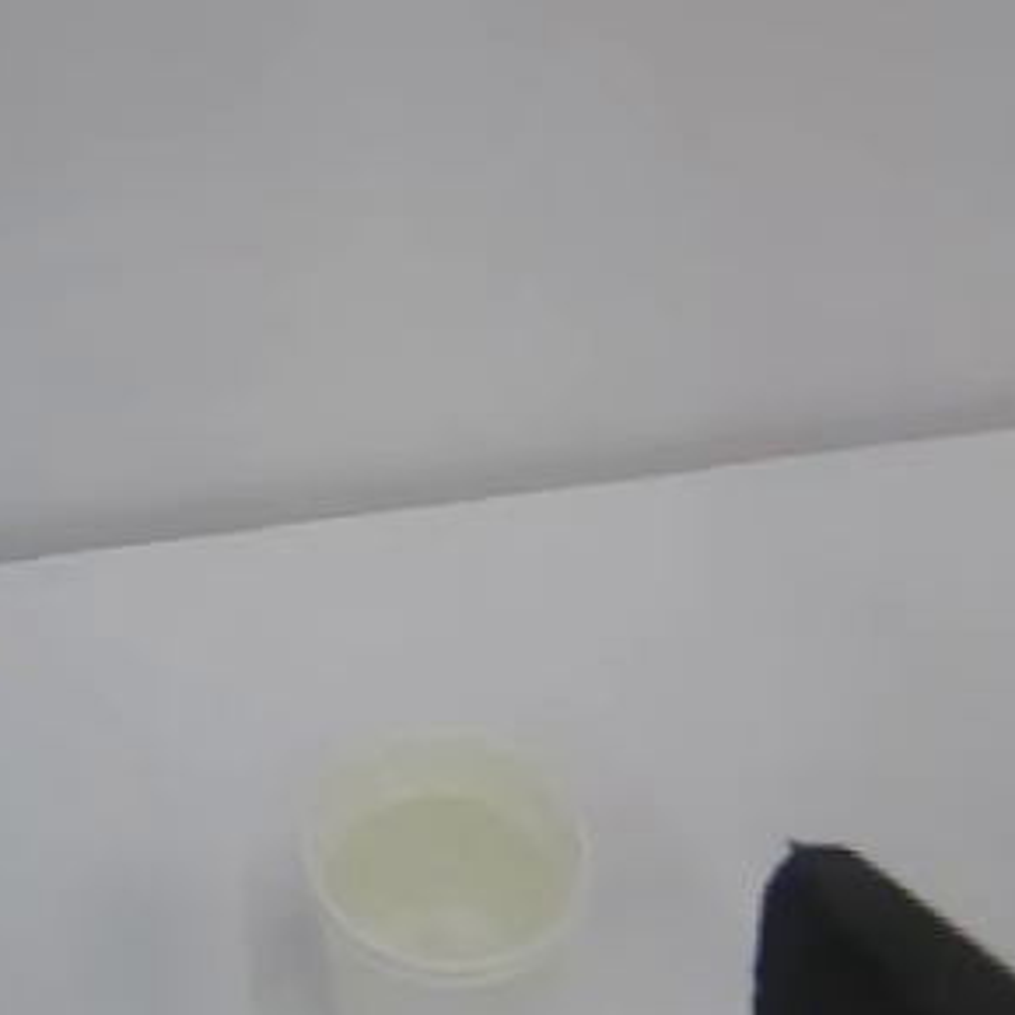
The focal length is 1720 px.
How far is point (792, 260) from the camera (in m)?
0.64
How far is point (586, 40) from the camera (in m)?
0.57
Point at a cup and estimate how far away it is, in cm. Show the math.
Pixel: (446, 859)
Opposite edges: (330, 956), (584, 904)
Span in pixels = sqrt((584 - 330)**2 + (956 - 904)**2) = 259 px
Physical span ~ 6.3 cm
Depth = focal length * physical span / span in pixels = 1720 * 6.3 / 259 = 41.8 cm
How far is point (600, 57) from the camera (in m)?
0.57
